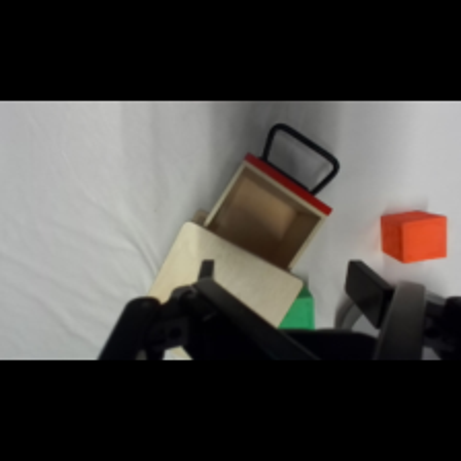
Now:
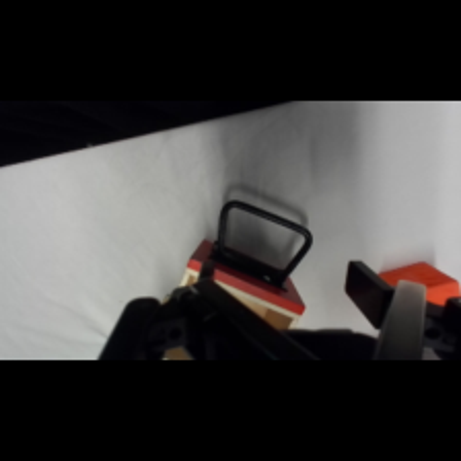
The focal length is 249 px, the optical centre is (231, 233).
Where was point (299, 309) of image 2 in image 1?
[326, 210]
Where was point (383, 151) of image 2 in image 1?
[404, 110]
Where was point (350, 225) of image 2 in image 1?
[368, 168]
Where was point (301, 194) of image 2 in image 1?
[333, 135]
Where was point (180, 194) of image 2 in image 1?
[232, 116]
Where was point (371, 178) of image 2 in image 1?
[391, 131]
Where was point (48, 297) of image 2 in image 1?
[88, 193]
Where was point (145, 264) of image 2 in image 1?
[186, 175]
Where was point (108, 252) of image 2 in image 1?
[155, 158]
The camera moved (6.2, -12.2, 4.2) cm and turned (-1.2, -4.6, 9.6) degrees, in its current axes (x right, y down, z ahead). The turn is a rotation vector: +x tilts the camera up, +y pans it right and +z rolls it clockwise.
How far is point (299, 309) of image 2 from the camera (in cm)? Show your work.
Same point in image 1: (326, 210)
Lens distortion: small
Without the rotation = (326, 210) rotated by (1.2, 4.6, -9.6) degrees = (344, 186)
Parallax in y = 186 - 309 = -123 px
Pixels from centre = 186 - 233 = -47 px
Depth = (focal length * move down - pixels from centre * move ahead) / parallax = (249 * (-12.2) - (-47) * 4.2) / (-123) = (-3037.8 - (-197.4)) / (-123) = -2840.4 / (-123) = 23.1 cm
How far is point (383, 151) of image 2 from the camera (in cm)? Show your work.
Same point in image 1: (404, 110)
Lens distortion: small
Without the rotation = (404, 110) rotated by (1.2, 4.6, -9.6) degrees = (412, 65)
Parallax in y = 65 - 151 = -86 px
Pixels from centre = 65 - 233 = -168 px
Depth = (focal length * move down - pixels from centre * move ahead) / parallax = (249 * (-12.2) - (-168) * 4.2) / (-86) = (-3037.8 - (-705.6)) / (-86) = -2332.2 / (-86) = 27.1 cm
